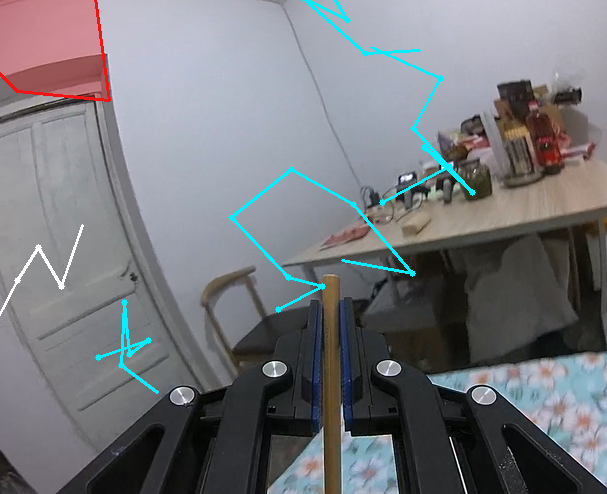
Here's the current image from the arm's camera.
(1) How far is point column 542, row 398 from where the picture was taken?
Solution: I'd estimate 0.33 m.
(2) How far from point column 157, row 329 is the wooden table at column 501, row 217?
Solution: Around 1.65 m.
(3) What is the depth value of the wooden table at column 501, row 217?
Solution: It's about 0.65 m away.
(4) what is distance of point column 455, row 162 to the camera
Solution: Its depth is about 1.13 m.
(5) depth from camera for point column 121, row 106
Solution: I'd say 1.23 m.
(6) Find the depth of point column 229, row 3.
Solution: Somewhere near 1.77 m.
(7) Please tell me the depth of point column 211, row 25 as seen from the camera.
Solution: It's about 1.65 m away.
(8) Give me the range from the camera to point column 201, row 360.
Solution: The depth is 1.45 m.
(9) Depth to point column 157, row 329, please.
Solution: The camera is 1.49 m from point column 157, row 329.
